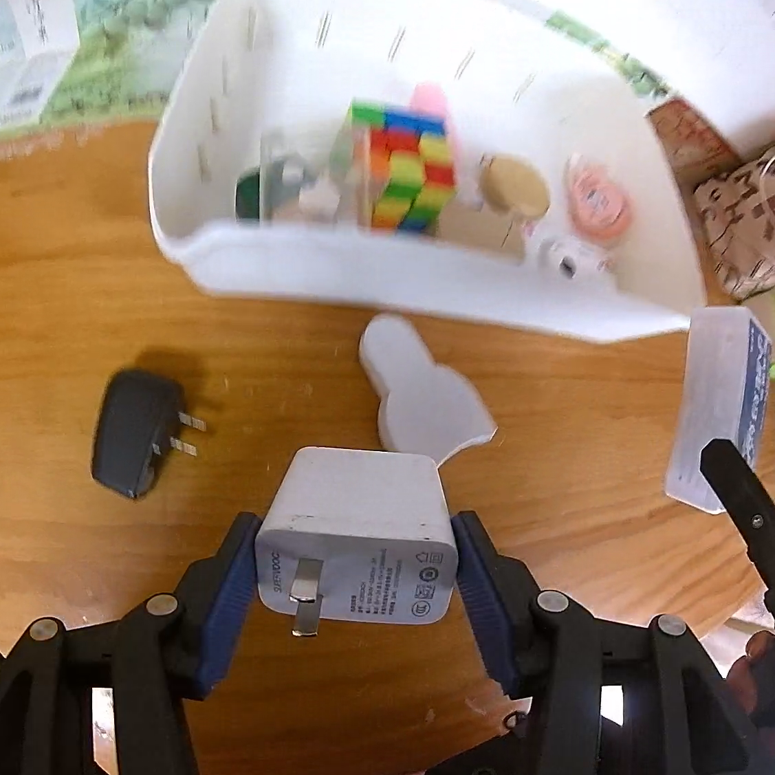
From the camera's angle, does the black plug adapter head right if it's pushed at the white charger block seen at (359,538)? -> Yes.
Suppose the arm on whichever side of the frame is closer handles the black plug adapter. Is that the right-side arm? -> No.
If the photo were flipped upside down, which of the black plug adapter or the colourful puzzle cube seen at (411,167) would end up nearer the top edge? -> The black plug adapter.
Plotting raw top-origin pixel (x, y) centers on a standard y-up chart, which point sits nearer the chart's top, the colourful puzzle cube seen at (411,167) or the white charger block seen at (359,538)? -> The white charger block.
If a lamp at the camera lit two equally pale objects, which would get less light, the colourful puzzle cube seen at (411,167) or the white charger block seen at (359,538)? -> The colourful puzzle cube.
